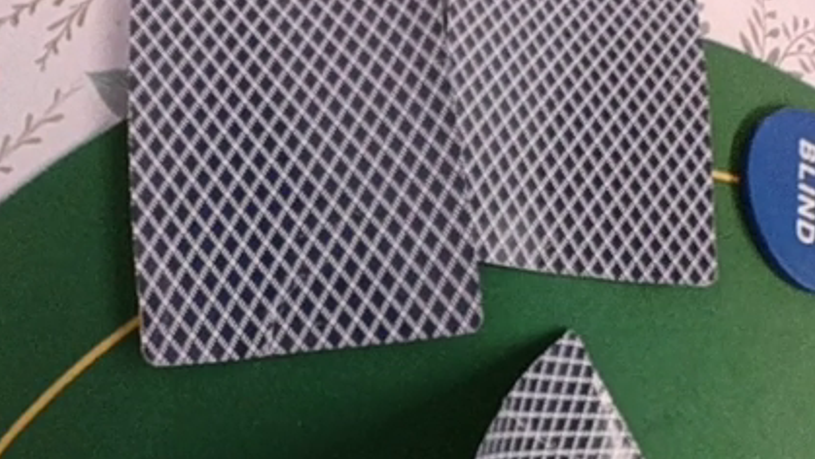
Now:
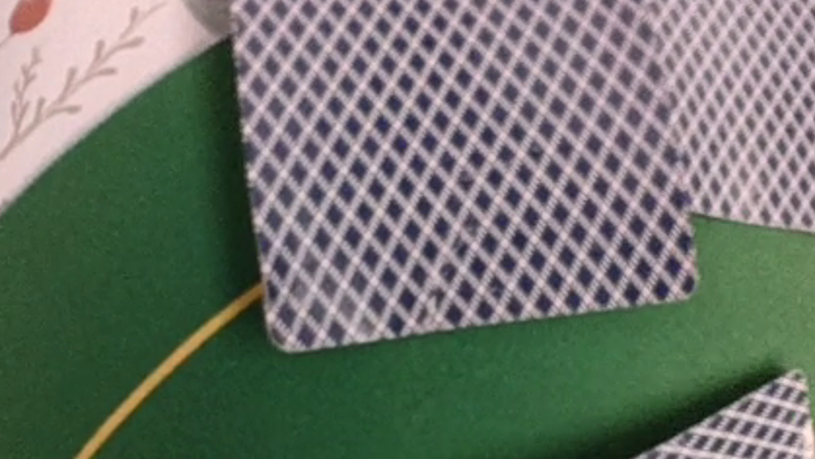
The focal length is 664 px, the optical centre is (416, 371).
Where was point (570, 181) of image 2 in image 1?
[383, 239]
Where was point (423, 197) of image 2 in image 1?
[267, 250]
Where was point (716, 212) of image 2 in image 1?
[511, 263]
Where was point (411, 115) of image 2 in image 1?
[262, 186]
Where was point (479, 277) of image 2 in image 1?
[308, 313]
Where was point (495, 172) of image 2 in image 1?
[324, 231]
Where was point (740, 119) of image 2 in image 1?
[540, 186]
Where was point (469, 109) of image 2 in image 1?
[307, 182]
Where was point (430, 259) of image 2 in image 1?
[270, 299]
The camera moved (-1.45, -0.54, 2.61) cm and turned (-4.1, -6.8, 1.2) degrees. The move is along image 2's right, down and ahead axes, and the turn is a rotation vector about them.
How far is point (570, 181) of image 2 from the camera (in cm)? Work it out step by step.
Same point in image 1: (383, 239)
Lens distortion: too large to triangulate
Estimated depth ≈ 8.7 cm
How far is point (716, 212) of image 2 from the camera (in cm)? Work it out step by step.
Same point in image 1: (511, 263)
Lens distortion: too large to triangulate
Estimated depth ≈ 9.3 cm
